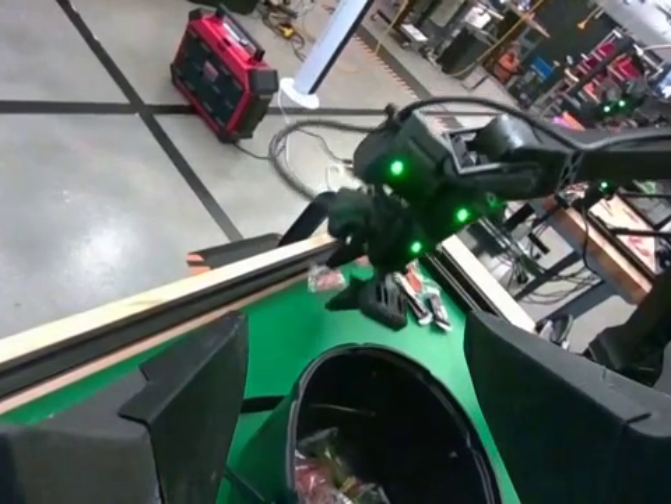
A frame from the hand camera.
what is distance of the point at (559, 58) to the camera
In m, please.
Estimated at 5.40 m.
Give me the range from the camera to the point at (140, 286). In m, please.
Approximately 1.44 m.
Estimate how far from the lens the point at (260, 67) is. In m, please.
I'd say 2.05 m.
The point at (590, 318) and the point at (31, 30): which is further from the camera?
The point at (31, 30) is deeper.
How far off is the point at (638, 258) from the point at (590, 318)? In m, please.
Best guess: 0.26 m.
